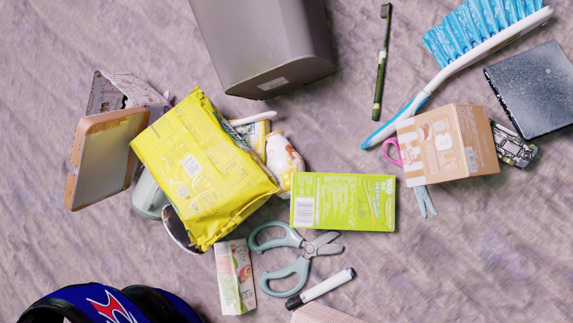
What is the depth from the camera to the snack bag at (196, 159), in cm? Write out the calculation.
Edges: (156, 120), (241, 222)
Real span parallel to the image plane ≈ 20.9 cm
Span in the image = √((241 − 156)² + (222 − 120)²) = 133 px
Focal length ≈ 410 px
Depth = focal length × real span / span in the image = 410 × 20.9 / 133 = 64.4 cm
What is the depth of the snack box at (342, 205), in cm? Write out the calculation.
Edges: (290, 199), (395, 203)
Real span parallel to the image plane ≈ 15.7 cm
Span in the image = √((395 − 290)² + (203 − 199)²) = 105 px
Depth = focal length × real span / span in the image = 410 × 15.7 / 105 = 61.3 cm
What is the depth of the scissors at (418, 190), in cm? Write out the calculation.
Edges: (387, 138), (434, 215)
Real span parallel to the image plane ≈ 13.4 cm
Span in the image = √((434 − 387)² + (215 − 138)²) = 90 px
Depth = focal length × real span / span in the image = 410 × 13.4 / 90 = 61.0 cm
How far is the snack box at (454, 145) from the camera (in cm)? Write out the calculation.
Edges: (400, 154), (493, 137)
Real span parallel to the image plane ≈ 12.6 cm
Span in the image = √((493 − 400)² + (154 − 137)²) = 95 px
Depth = focal length × real span / span in the image = 410 × 12.6 / 95 = 54.4 cm
